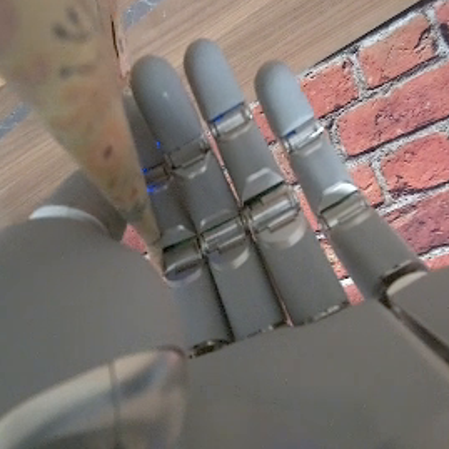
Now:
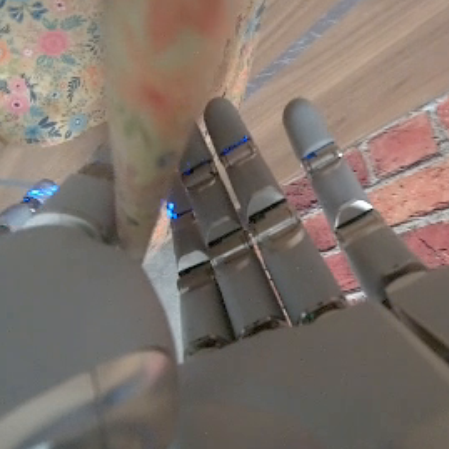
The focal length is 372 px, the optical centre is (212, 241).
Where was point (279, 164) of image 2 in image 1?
hidden
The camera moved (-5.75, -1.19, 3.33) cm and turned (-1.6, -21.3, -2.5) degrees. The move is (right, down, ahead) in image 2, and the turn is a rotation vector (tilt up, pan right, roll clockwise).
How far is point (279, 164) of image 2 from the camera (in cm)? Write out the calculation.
Match in image 1: hidden, so can't triangulate
Depth ≈ 58.8 cm
